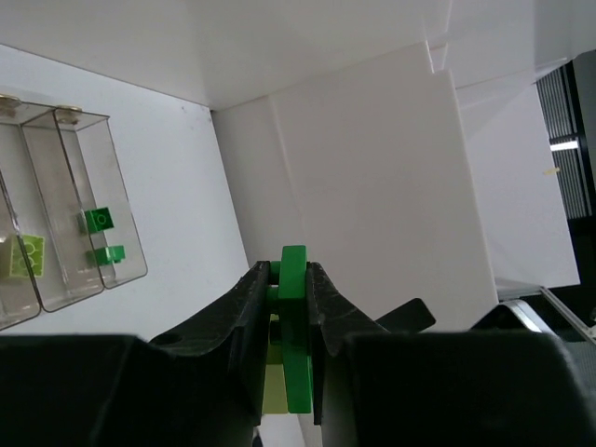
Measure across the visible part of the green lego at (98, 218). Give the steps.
True span ≈ 3.3 cm
Edges: (87, 222), (110, 216)
Span in pixels = sqrt((110 - 87)^2 + (222 - 216)^2) = 24 px
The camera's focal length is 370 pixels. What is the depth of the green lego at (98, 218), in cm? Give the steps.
Depth = focal length * true span / span in pixels = 370 * 3.3 / 24 = 50.9 cm
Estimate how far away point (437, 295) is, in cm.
83.3
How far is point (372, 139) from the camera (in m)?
0.825
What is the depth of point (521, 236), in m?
1.528
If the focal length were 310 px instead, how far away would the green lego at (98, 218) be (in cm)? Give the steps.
Depth = focal length * true span / span in pixels = 310 * 3.3 / 24 = 42.6 cm
